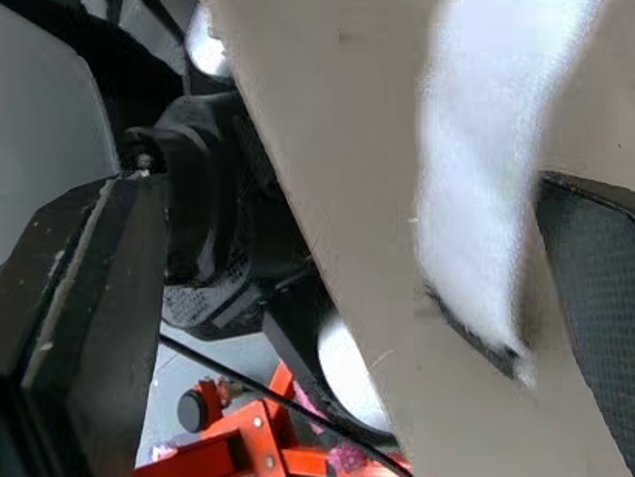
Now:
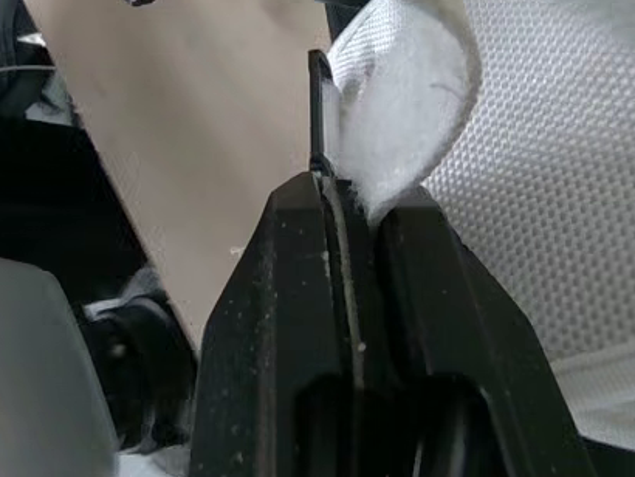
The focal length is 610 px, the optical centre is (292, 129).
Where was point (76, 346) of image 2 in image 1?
[99, 132]
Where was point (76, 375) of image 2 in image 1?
[95, 157]
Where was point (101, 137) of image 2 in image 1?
out of view
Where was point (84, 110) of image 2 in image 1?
out of view
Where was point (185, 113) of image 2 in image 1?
out of view
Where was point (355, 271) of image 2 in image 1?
on the gripper
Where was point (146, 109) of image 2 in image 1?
out of view
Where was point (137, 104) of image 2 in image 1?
out of view
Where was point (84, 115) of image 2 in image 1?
out of view
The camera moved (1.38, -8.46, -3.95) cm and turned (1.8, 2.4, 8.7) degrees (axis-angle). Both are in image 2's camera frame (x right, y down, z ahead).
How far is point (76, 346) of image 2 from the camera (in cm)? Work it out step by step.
Match in image 1: (99, 132)
Lens distortion: small
Without the rotation = (99, 132) rotated by (-1.8, -2.4, -8.7) degrees = (74, 183)
Disparity in y = 183 − 346 = -163 px
Pixels from centre = 183 − 129 = 54 px
Depth = (focal length × move down − pixels from centre × move ahead) ÷ disparity = (610 × (-8.46) − 54 × (-3.95)) ÷ (-163) = (-5160.6 − (-213.3)) ÷ (-163) = -4947.3 ÷ (-163) = 30.4 cm
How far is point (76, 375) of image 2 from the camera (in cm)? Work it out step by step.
Match in image 1: (95, 157)
Lens distortion: small
Without the rotation = (95, 157) rotated by (-1.8, -2.4, -8.7) degrees = (74, 209)
Disparity in y = 209 − 375 = -166 px
Pixels from centre = 209 − 129 = 80 px
Depth = (focal length × move down − pixels from centre × move ahead) ÷ disparity = (610 × (-8.46) − 80 × (-3.95)) ÷ (-166) = (-5160.6 − (-316)) ÷ (-166) = -4844.6 ÷ (-166) = 29.2 cm
